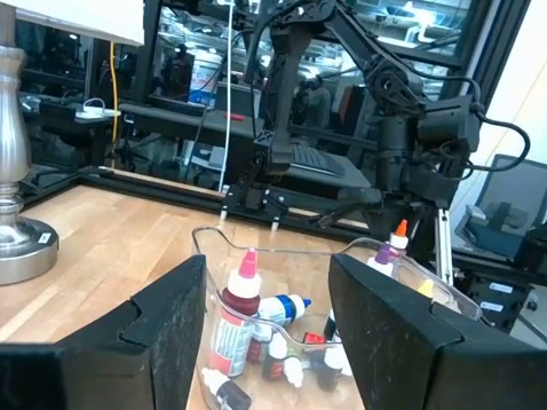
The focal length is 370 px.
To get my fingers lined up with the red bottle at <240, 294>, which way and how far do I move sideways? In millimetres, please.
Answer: left: 8
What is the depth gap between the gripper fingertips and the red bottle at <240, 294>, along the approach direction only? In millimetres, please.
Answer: 167
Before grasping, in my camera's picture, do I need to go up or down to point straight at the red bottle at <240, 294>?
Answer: down
